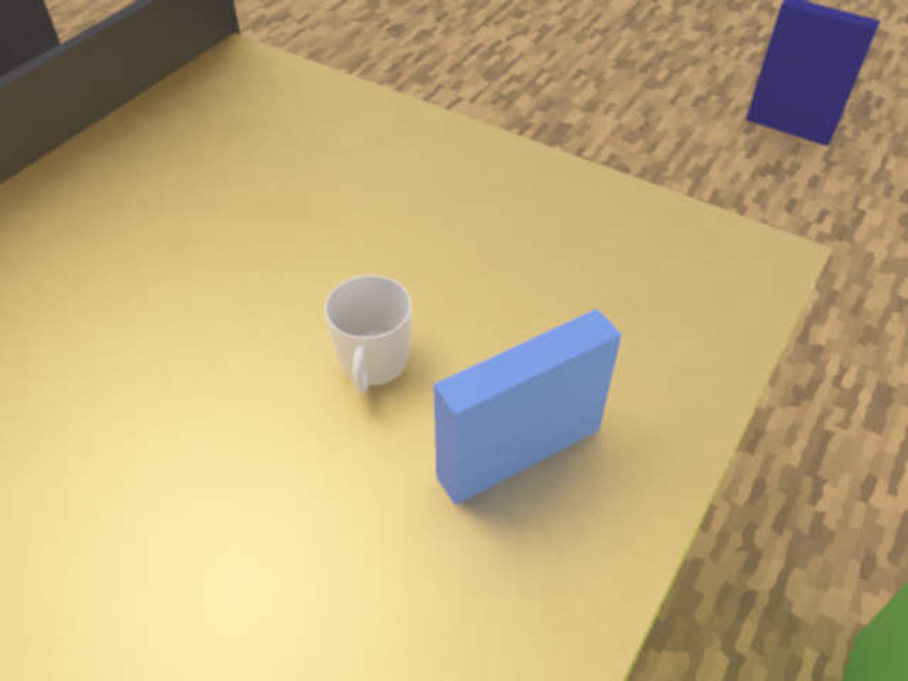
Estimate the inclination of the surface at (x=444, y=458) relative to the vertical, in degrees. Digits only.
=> 0
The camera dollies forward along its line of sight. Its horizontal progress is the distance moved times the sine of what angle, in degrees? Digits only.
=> 41
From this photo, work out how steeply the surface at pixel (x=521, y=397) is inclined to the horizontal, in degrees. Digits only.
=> 90
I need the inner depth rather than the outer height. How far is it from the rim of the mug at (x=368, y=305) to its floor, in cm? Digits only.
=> 7.8
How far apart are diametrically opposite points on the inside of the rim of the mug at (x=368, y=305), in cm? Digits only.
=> 8.5
